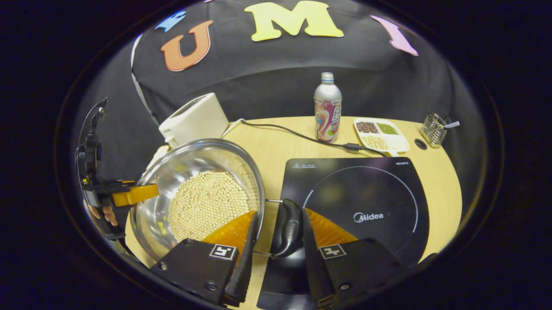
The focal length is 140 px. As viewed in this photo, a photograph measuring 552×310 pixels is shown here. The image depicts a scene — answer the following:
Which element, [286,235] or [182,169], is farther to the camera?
[182,169]

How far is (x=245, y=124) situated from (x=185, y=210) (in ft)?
1.388

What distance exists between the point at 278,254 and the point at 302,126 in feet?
1.369

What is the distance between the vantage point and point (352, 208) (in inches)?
6.86

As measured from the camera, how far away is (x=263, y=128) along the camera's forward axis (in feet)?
1.579

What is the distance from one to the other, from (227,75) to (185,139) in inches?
14.59

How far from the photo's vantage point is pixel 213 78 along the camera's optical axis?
48.6cm

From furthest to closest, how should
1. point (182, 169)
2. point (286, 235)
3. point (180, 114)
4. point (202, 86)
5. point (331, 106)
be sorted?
point (202, 86) > point (180, 114) > point (331, 106) > point (182, 169) > point (286, 235)

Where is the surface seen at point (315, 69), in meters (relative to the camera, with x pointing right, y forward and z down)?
(0.145, 0.420, -0.392)

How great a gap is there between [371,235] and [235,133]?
0.521 m

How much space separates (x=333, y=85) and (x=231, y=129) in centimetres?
41.0

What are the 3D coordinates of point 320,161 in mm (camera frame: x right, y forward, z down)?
(82, 259, 7)

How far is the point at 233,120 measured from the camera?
66.7cm

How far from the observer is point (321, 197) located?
0.203 metres

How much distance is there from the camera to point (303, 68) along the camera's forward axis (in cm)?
42.7

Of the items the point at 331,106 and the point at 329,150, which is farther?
the point at 329,150

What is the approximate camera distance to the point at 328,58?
14.56 inches

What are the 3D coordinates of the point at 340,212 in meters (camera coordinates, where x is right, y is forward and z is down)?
(0.092, 0.176, 0.090)

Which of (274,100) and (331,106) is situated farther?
(274,100)

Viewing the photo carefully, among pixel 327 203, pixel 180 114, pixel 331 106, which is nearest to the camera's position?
pixel 327 203

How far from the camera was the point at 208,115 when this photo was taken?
417 mm

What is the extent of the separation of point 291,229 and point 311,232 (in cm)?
2.5

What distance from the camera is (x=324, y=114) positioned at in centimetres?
30.3
